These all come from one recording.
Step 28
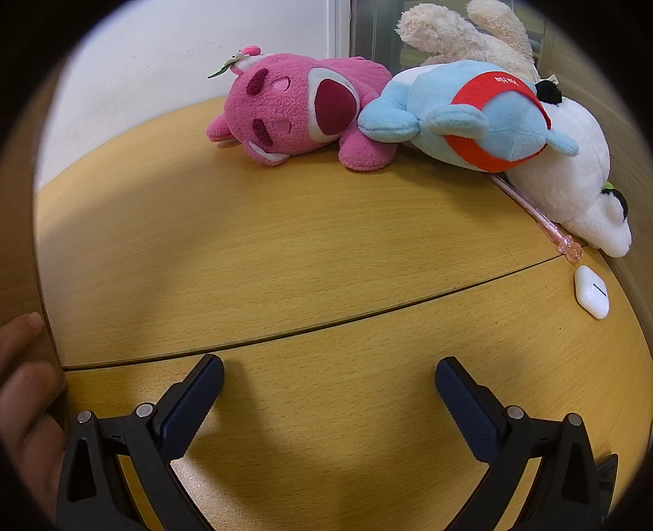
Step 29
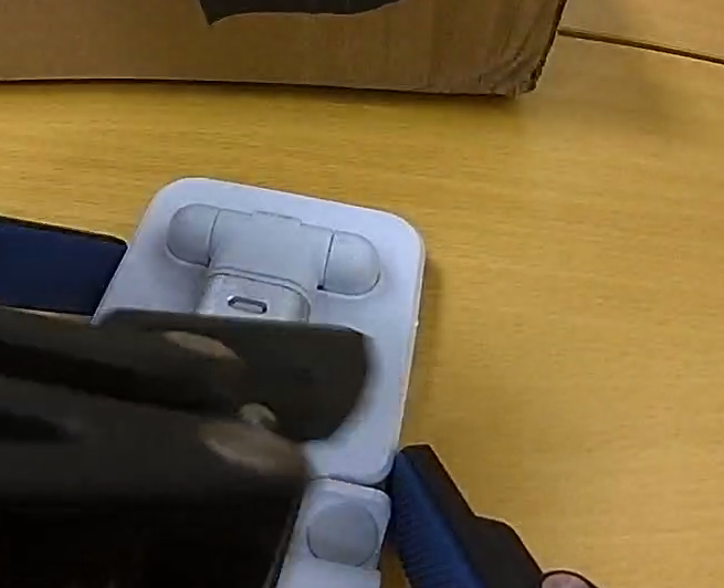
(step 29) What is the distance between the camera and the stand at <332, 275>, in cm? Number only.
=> 13.4
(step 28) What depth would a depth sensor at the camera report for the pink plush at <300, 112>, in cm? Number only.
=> 17.5
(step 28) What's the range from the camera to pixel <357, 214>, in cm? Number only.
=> 17.9
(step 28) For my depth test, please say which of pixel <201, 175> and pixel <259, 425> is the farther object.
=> pixel <201, 175>
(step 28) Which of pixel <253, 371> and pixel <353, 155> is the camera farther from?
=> pixel <353, 155>
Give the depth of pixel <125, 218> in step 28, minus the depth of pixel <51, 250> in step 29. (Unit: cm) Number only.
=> 6.2
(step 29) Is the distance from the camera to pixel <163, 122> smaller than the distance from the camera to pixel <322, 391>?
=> No
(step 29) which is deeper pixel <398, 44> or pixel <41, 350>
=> pixel <398, 44>
